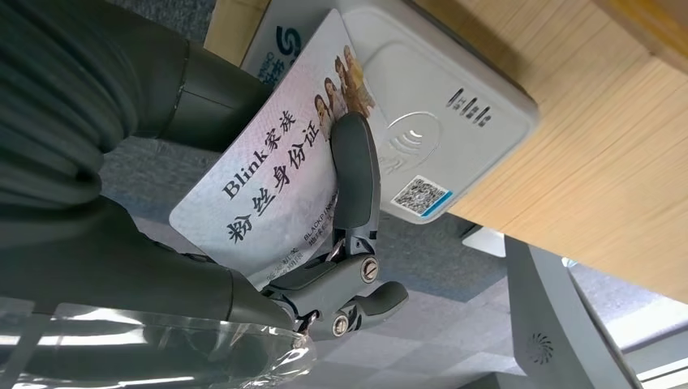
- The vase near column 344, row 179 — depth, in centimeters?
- I'd need a view that shows the vase, and this one doesn't.
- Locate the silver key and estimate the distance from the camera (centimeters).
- The camera can't see the silver key from here.
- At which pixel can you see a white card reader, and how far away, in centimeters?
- column 442, row 114, 14.9 centimetres
